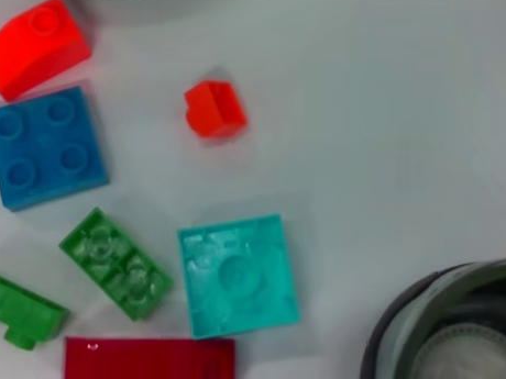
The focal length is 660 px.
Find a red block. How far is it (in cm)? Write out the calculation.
Location: (42, 43)
Opposite edges: (14, 17), (48, 78)
Span in the image = sqrt((48 - 14)^2 + (78 - 17)^2) = 70 px
Real span: about 2.1 cm
Depth = focal length * real span / span in the image = 660 * 2.1 / 70 = 19.8 cm
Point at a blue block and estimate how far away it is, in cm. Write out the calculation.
Location: (46, 158)
Opposite edges: (28, 100), (57, 196)
Span in the image = sqrt((57 - 28)^2 + (196 - 100)^2) = 100 px
Real span: about 3.1 cm
Depth = focal length * real span / span in the image = 660 * 3.1 / 100 = 20.5 cm
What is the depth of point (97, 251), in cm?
19.9
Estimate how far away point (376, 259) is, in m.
0.206
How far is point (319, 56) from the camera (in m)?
0.224
